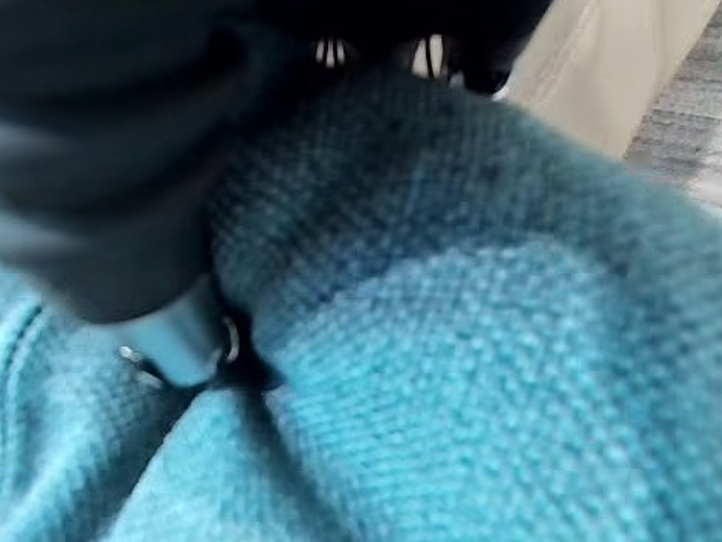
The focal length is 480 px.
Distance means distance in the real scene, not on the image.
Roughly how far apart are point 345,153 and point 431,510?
0.171 feet

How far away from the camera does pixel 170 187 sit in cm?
6.5

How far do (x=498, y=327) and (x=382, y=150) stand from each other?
3.2cm

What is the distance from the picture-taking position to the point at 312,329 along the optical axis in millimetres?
71

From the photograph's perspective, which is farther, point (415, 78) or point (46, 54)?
point (415, 78)

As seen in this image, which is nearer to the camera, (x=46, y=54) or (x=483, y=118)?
(x=46, y=54)

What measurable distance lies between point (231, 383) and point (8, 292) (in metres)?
0.047

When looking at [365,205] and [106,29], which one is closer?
[106,29]

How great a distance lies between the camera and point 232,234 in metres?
0.075

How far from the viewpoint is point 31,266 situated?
64mm

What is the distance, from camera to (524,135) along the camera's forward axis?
73 millimetres

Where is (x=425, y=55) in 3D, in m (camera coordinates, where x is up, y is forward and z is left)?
(0.047, 0.107, -0.014)

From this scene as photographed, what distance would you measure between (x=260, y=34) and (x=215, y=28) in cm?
1.7

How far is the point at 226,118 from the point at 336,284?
3.0 centimetres

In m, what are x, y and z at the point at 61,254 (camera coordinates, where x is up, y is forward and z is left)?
(0.002, 0.064, 0.041)

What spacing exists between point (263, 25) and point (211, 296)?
44 millimetres

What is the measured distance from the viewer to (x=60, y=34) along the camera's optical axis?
0.046 meters

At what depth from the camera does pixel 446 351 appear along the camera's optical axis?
2.53 inches

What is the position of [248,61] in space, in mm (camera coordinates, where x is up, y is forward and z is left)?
(30, 68, 16)

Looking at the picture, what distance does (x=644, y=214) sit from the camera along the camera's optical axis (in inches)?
2.58

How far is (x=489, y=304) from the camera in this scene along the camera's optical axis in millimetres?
64
